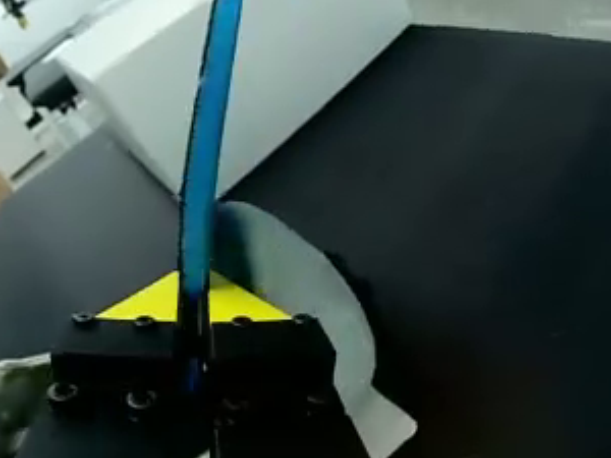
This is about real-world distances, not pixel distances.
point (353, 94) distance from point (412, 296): 21.7 cm
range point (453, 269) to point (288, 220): 12.4 cm
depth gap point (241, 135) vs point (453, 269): 11.5 cm
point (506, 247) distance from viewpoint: 21.5 cm
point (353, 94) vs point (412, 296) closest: Point (412, 296)
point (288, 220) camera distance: 30.0 cm
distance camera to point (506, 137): 26.3 cm
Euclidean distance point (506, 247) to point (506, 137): 8.7 cm
